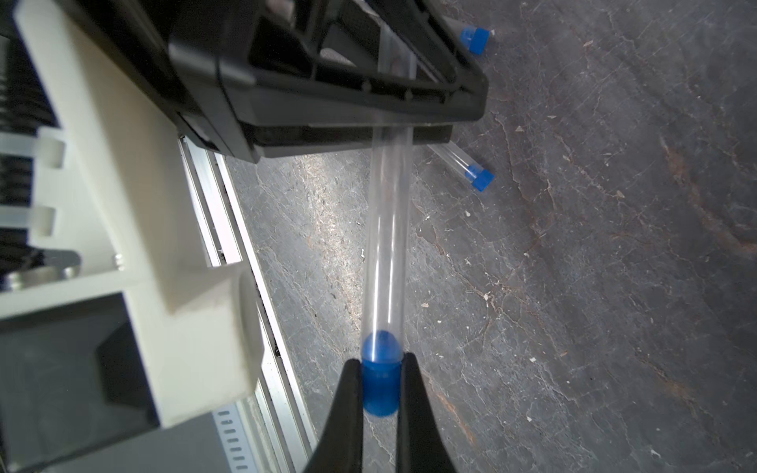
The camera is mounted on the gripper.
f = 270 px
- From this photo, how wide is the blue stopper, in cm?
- 1.3 cm
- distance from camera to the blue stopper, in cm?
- 8.5 cm
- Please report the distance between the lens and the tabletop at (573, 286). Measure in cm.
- 22.1 cm
